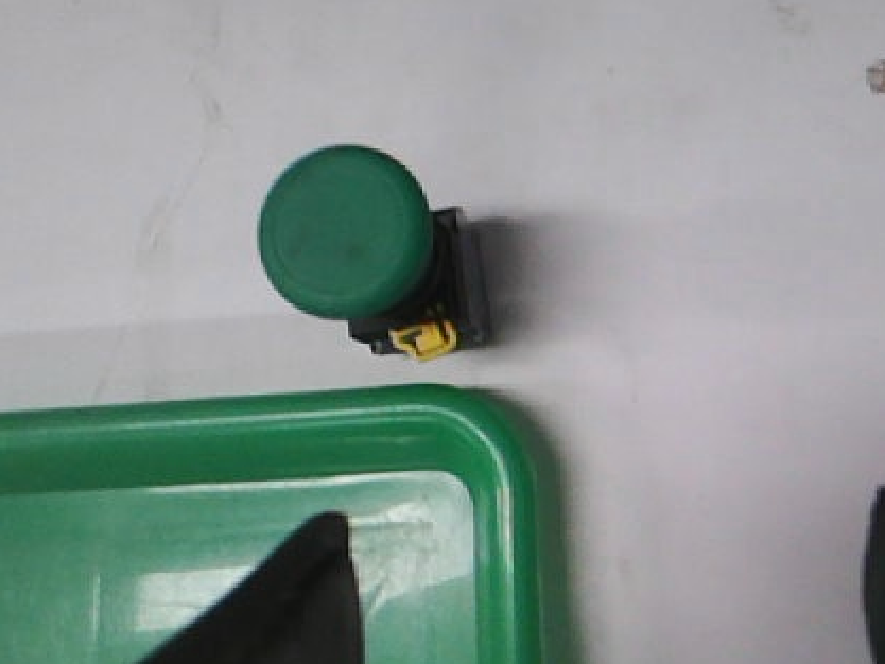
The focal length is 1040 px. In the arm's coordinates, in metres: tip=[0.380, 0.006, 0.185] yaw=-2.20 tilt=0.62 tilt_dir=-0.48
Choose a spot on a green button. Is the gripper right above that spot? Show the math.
Green button: at (344, 223)
Spot straight below the gripper: (695, 573)
Gap right in the image: about -0.070 m
Gap up in the image: about 0.076 m
Image right, in the arm's axes = (cos(yaw), sin(yaw)) = (cos(-2.20), sin(-2.20)) = (-0.589, -0.808)
Image up, in the arm's axes = (-sin(yaw), cos(yaw)) = (0.808, -0.589)
Move = gap right * image right + gap up * image up = -0.070 * (-0.589, -0.808) + 0.076 * (0.808, -0.589) = (0.103, 0.012) m
Target = tip + move = (0.380, 0.006) + (0.103, 0.012) = (0.483, 0.018) m
Length of the move = sqrt(0.103^2 + 0.012^2) = 0.104 m
Lined up (within 0.02 m)? 0.104 >= 0.02, so no
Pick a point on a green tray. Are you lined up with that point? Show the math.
Green tray: at (85, 529)
Spot straight below the gripper: (695, 573)
Gap right in the image: about -0.173 m
Gap up in the image: about 0.016 m
Image right, in the arm's axes = (cos(yaw), sin(yaw)) = (cos(-2.20), sin(-2.20)) = (-0.589, -0.808)
Image up, in the arm's axes = (-sin(yaw), cos(yaw)) = (0.808, -0.589)
Move = gap right * image right + gap up * image up = -0.173 * (-0.589, -0.808) + 0.016 * (0.808, -0.589) = (0.115, 0.130) m
Target = tip + move = (0.380, 0.006) + (0.115, 0.130) = (0.495, 0.136) m
Length of the move = sqrt(0.115^2 + 0.130^2) = 0.174 m
Lined up (within 0.02 m)? 0.174 >= 0.02, so no
